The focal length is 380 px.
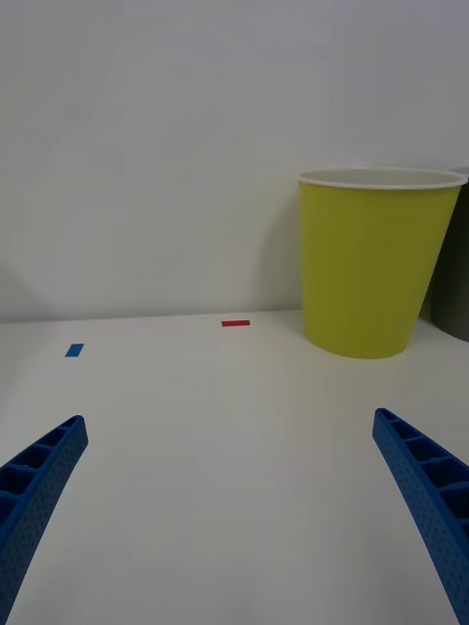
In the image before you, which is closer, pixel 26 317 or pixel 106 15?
pixel 106 15

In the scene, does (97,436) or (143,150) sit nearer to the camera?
(97,436)

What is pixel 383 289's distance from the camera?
467 millimetres

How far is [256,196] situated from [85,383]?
36.5cm

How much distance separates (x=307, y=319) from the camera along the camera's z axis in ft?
1.86

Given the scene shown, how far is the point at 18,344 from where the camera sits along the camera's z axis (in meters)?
0.59

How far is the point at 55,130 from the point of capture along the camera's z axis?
1.751ft

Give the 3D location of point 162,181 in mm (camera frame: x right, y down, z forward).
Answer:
(-105, -199, 572)

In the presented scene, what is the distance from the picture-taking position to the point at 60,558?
277 mm

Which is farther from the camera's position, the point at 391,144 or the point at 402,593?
the point at 391,144

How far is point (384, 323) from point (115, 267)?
42.1 centimetres

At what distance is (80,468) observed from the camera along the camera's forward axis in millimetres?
360

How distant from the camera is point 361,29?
19.67 inches

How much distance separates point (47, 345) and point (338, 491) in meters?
0.47

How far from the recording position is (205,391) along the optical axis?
0.47 metres

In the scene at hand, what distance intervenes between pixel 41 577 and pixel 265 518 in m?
0.17

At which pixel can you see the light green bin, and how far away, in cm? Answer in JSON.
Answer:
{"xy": [375, 264], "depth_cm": 45.0}

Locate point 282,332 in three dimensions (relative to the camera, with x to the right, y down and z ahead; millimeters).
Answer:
(78, 28, 604)
